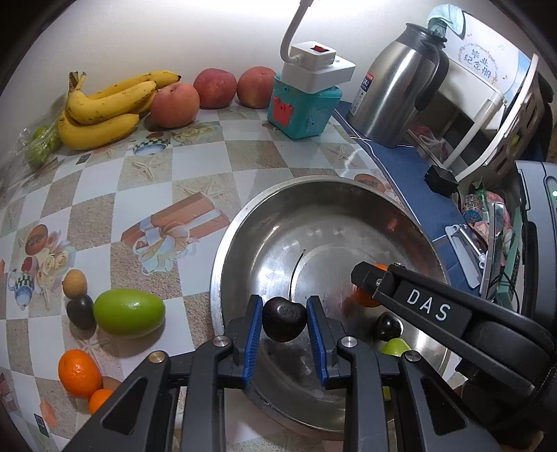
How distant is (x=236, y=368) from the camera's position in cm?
6.7

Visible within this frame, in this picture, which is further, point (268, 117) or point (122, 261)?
point (268, 117)

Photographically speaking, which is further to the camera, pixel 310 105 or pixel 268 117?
pixel 268 117

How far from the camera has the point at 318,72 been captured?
0.178m

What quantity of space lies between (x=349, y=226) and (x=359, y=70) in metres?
0.445

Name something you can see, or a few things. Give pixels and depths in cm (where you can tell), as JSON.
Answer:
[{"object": "white power strip", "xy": [317, 66], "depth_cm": 17.1}, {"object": "dark cherry", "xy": [284, 319], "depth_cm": 11.2}, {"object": "steel bowl", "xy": [223, 257], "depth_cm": 14.2}, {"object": "teal box", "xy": [302, 110], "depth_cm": 23.8}, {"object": "dark little fruit", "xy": [81, 311]}, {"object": "table", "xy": [195, 163], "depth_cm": 21.8}]

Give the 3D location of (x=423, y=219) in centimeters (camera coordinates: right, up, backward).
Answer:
(21.5, 3.9, -27.3)

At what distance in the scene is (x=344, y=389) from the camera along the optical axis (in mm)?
142

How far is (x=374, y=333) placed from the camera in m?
0.167

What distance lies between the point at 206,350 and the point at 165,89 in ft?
1.042

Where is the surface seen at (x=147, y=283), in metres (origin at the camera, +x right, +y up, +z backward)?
(-0.111, -0.032, -0.149)

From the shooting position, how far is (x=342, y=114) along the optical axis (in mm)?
386

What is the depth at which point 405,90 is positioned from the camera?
259 mm

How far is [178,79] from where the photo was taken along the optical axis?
0.776 ft

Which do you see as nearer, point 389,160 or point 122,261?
point 122,261

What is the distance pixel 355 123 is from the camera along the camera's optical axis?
0.357 meters

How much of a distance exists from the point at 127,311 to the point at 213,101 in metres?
0.317

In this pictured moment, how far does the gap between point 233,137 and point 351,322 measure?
25.9cm
